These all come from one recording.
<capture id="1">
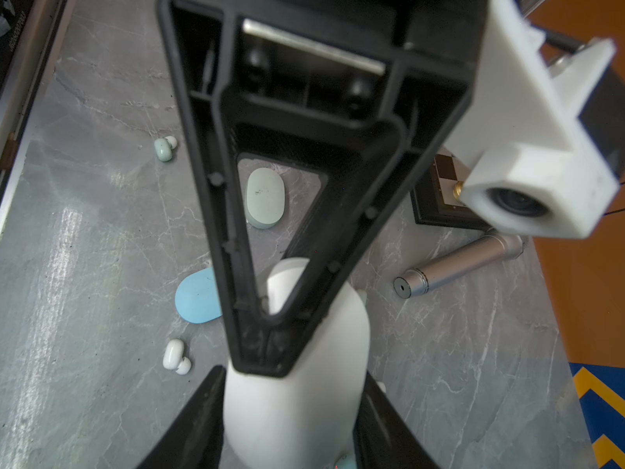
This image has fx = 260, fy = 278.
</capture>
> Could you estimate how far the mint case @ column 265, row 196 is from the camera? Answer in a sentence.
The mint case @ column 265, row 196 lies at roughly 10.4 in from the camera.
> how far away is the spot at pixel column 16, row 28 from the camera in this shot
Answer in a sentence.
The spot at pixel column 16, row 28 has a depth from the camera of 8.6 in.
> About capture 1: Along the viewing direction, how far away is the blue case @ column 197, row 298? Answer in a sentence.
Looking through the camera, the blue case @ column 197, row 298 is about 8.4 in away.
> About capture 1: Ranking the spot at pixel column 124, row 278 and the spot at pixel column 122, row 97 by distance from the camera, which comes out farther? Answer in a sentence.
Of the two, the spot at pixel column 124, row 278 and the spot at pixel column 122, row 97, the farther is the spot at pixel column 122, row 97.
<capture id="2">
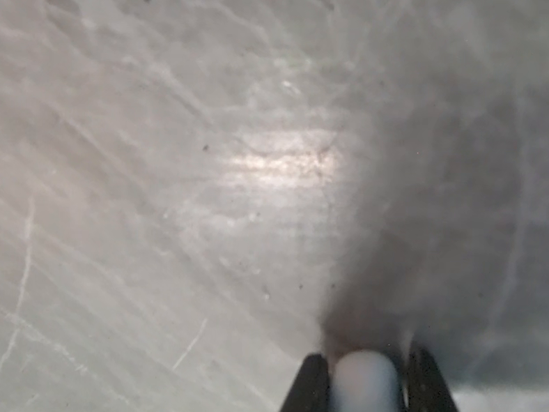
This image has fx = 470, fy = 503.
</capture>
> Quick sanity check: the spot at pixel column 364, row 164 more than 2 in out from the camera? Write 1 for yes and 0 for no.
1
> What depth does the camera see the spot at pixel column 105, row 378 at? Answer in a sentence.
Looking through the camera, the spot at pixel column 105, row 378 is about 5.5 in away.
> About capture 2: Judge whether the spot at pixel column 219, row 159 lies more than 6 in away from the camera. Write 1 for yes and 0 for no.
0
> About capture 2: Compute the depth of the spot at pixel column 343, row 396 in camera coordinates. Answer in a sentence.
As far as I can tell, the spot at pixel column 343, row 396 is 3.8 in from the camera.
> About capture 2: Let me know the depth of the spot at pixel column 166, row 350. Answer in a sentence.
Seen from the camera, the spot at pixel column 166, row 350 lies at a depth of 4.9 in.
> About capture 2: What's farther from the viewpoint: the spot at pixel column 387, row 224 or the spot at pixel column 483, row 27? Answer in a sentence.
Comparing the spot at pixel column 483, row 27 and the spot at pixel column 387, row 224, the more distant object is the spot at pixel column 387, row 224.
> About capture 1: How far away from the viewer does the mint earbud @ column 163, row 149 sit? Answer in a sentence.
Along the camera's viewing axis, the mint earbud @ column 163, row 149 is 9.6 in out.
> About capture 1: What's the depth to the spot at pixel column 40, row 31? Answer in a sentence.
As far as I can tell, the spot at pixel column 40, row 31 is 9.1 in from the camera.
